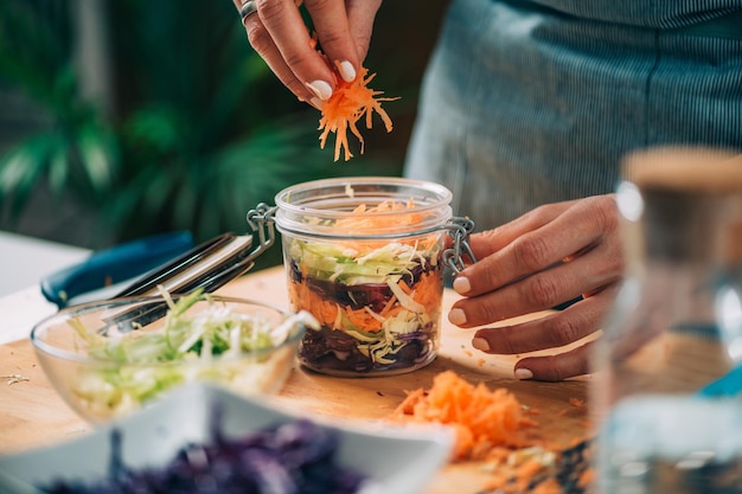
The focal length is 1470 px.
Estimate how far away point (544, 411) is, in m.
0.817
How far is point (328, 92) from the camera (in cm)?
91.7
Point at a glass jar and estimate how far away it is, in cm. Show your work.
Position in the image: (368, 269)
Edge pixels: (363, 179), (375, 376)
Span in the image = √((375 - 363)² + (376 - 179)²) = 197 px
Physical span ≈ 11.6 cm
Distance from the camera = focal length · physical span / span in the image = 1470 · 11.6 / 197 = 86.6 cm
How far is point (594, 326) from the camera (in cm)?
86.9
